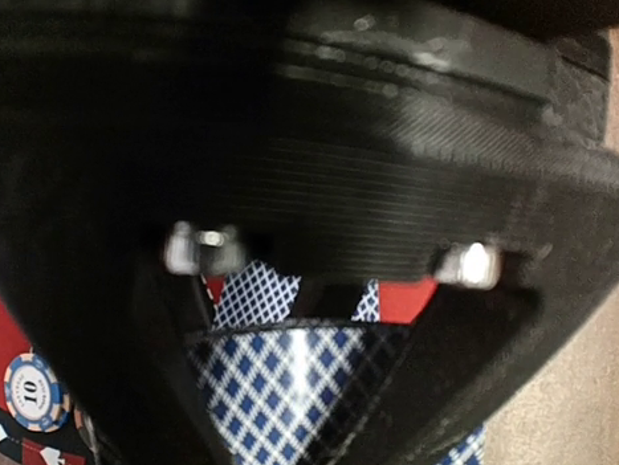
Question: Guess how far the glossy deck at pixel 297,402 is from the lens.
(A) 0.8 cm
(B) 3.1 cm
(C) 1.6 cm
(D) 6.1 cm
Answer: D

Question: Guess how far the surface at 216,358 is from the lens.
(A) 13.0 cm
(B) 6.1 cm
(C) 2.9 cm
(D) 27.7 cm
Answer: B

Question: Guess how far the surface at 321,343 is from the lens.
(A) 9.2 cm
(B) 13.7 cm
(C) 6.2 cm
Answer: C

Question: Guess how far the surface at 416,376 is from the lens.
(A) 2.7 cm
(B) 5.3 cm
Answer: B

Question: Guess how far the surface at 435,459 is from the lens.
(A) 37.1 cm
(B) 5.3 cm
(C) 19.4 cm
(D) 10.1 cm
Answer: B

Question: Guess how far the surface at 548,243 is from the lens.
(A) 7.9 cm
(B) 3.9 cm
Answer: B

